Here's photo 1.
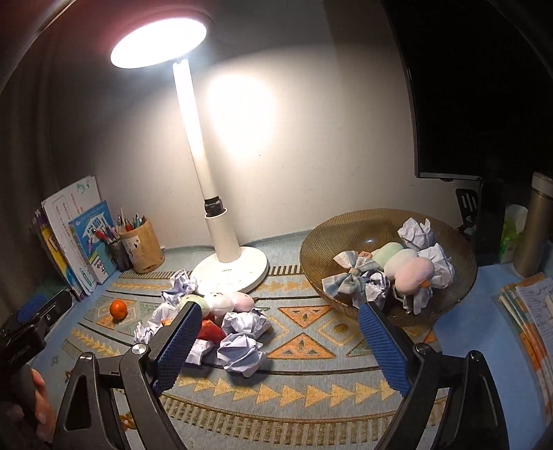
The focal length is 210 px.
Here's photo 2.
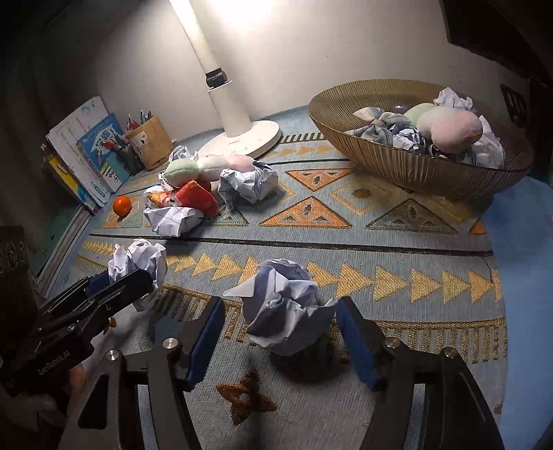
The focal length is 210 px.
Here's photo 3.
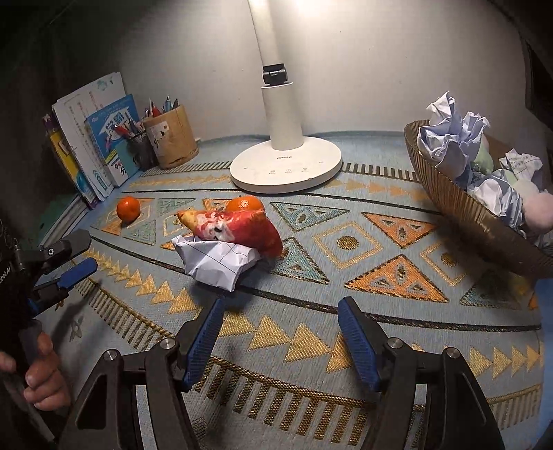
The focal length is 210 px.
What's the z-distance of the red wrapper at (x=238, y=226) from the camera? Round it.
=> 6 in.
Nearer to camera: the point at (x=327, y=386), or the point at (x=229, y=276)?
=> The point at (x=327, y=386).
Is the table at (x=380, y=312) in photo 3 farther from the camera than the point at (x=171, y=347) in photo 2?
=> Yes.
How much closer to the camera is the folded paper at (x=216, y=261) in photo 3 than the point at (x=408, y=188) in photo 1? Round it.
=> 9 in.
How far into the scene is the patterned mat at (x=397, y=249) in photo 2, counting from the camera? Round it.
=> 6 in.
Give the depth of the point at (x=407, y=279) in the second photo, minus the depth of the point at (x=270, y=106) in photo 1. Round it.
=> -8 in.
